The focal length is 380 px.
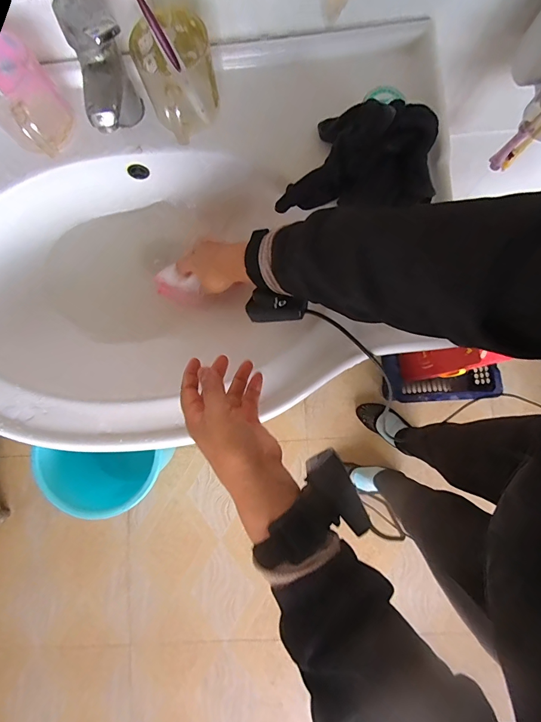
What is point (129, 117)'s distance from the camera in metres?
0.484

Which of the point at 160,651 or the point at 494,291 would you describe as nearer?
the point at 494,291

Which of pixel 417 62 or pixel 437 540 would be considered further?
pixel 437 540

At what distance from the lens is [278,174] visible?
0.492 m

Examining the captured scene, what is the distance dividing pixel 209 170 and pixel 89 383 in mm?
337

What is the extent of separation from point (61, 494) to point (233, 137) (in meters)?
0.901

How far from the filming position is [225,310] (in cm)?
53.8

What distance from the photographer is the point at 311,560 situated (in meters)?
0.281

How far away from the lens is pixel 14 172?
1.603 ft

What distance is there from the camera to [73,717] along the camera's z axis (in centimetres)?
117.9

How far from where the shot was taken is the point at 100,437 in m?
0.448

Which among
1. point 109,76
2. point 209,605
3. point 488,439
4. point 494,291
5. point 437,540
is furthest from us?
point 209,605

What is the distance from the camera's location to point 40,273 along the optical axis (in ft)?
1.798

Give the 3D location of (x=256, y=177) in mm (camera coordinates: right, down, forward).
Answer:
(-19, -247, 502)

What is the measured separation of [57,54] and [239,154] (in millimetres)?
268

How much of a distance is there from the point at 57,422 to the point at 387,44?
0.622 m

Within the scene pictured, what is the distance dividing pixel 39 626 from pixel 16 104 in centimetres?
147.2

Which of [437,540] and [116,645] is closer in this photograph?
[437,540]

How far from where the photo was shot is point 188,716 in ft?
3.880

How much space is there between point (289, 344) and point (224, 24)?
40.1 centimetres

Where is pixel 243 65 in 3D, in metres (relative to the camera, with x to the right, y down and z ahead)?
(-0.034, -0.374, 0.470)

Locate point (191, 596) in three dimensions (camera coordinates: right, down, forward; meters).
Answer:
(-0.249, 0.747, 1.195)

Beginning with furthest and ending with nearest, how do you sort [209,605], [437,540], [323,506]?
1. [209,605]
2. [437,540]
3. [323,506]
